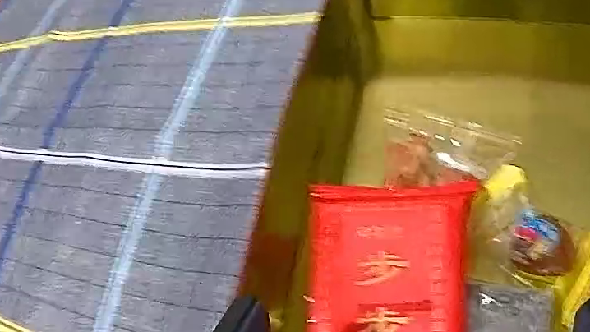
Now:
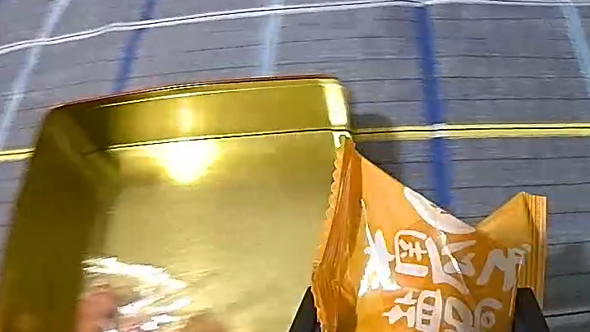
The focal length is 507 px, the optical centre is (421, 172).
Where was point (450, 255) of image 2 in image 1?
moved
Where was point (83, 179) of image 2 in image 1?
[357, 44]
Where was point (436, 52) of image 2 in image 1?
out of view
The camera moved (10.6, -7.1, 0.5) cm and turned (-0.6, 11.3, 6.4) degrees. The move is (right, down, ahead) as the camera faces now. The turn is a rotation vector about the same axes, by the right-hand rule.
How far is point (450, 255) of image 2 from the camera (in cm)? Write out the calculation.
In image 1: it moved, so can't triangulate
Estimated depth ≈ 11.0 cm
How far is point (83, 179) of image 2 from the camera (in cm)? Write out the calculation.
In image 1: (357, 44)
Lens distortion: too large to triangulate
Estimated depth ≈ 25.2 cm
